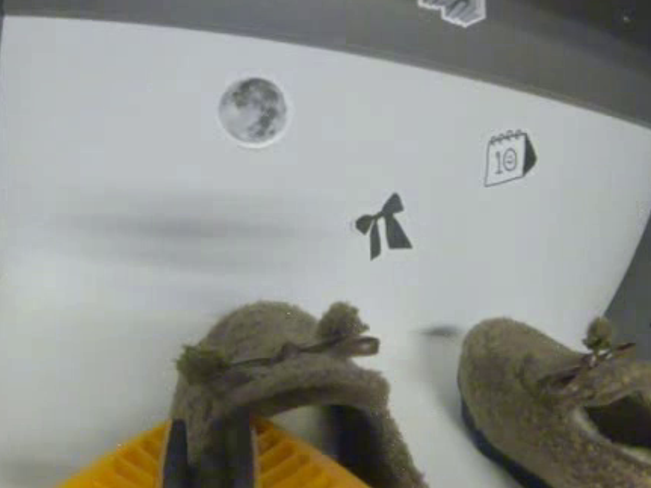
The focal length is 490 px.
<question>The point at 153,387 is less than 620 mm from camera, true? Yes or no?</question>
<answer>Yes</answer>
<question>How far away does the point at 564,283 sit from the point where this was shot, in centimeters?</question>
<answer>36.3 cm</answer>
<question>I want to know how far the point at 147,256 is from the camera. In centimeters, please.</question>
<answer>29.0 cm</answer>
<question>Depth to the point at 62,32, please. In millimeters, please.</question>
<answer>215 mm</answer>
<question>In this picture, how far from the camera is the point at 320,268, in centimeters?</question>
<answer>31.5 cm</answer>
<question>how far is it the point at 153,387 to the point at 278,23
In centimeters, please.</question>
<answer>24.3 cm</answer>
